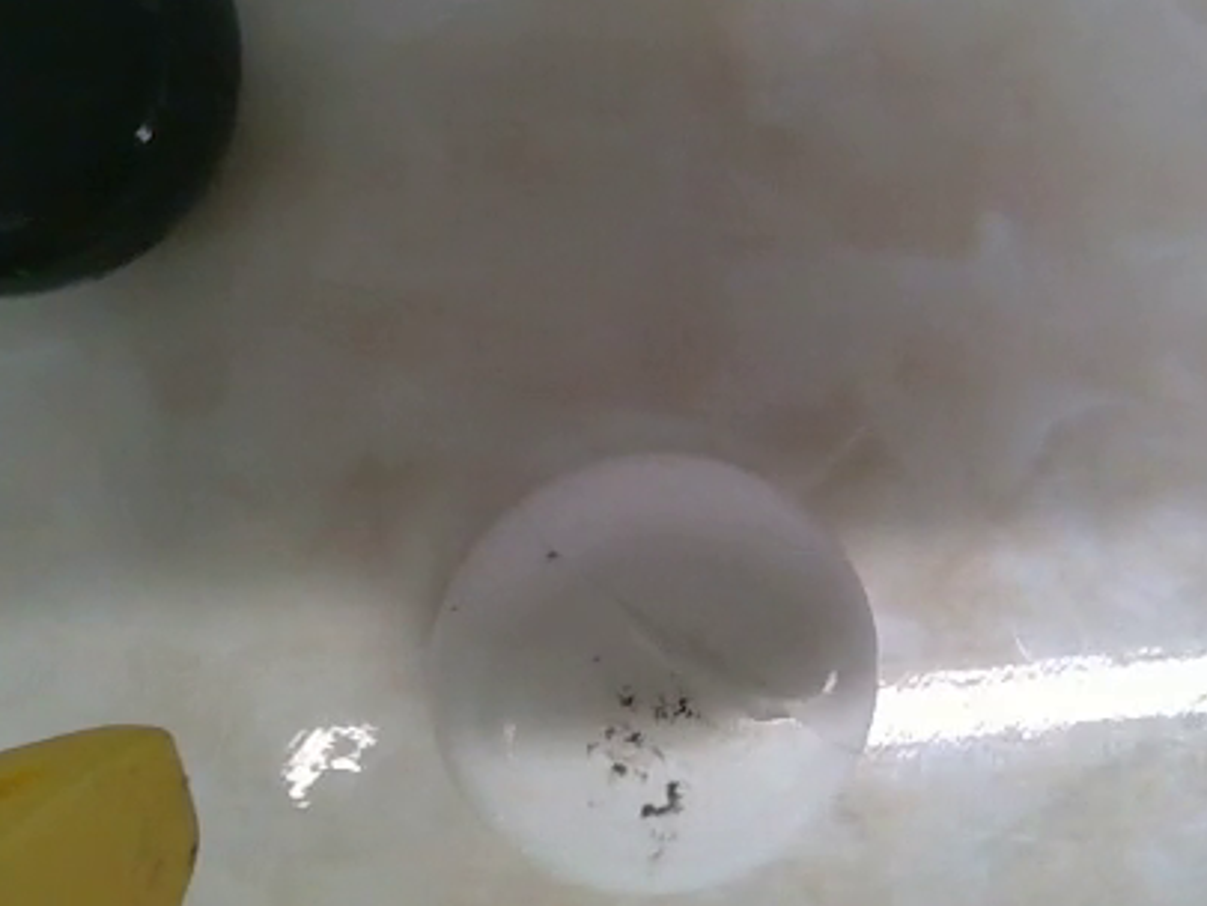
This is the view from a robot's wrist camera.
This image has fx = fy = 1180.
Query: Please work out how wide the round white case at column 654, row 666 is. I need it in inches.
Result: approximately 1.9 in
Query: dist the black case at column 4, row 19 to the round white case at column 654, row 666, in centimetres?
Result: approximately 8.7 cm
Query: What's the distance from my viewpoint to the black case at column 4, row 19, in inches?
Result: approximately 4.2 in
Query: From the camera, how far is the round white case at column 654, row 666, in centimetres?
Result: approximately 12.3 cm
